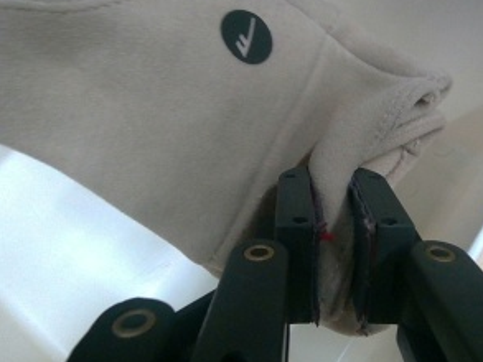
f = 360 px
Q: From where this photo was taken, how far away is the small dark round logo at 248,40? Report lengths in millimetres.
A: 133 mm, roughly.
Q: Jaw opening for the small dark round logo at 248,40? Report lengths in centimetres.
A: 2.1 cm wide.
